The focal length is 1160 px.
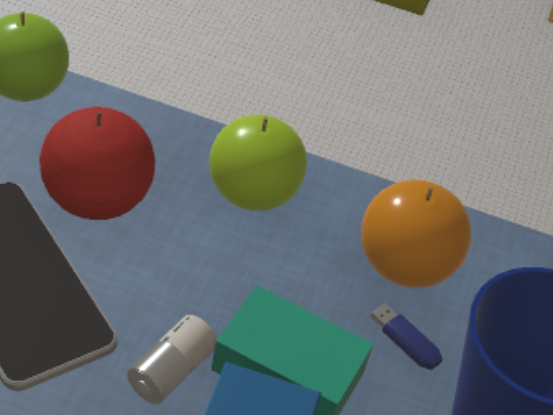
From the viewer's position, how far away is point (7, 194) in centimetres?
73.3

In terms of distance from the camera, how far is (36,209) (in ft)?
2.40

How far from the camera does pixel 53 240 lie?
713 mm

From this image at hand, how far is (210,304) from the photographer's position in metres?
0.71

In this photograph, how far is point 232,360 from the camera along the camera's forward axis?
65.7cm

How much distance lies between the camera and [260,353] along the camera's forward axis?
2.137 feet

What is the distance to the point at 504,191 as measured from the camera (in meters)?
1.96

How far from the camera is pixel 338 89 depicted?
208.0cm
